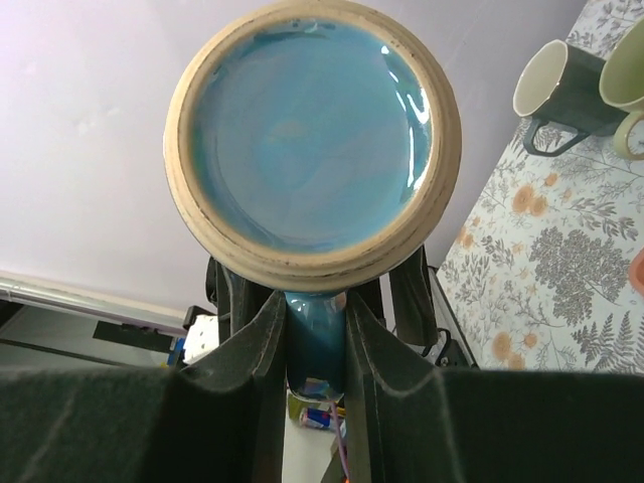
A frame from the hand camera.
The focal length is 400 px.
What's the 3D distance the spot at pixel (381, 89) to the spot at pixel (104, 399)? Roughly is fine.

I get 10 cm.

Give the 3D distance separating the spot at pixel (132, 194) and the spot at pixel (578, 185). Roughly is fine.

Close to 74 cm.

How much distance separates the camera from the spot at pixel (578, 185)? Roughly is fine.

That's 49 cm.

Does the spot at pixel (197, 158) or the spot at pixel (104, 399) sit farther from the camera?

I think the spot at pixel (197, 158).

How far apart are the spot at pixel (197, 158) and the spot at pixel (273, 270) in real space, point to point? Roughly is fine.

Around 4 cm.

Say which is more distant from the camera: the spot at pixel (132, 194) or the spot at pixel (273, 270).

Probably the spot at pixel (132, 194).

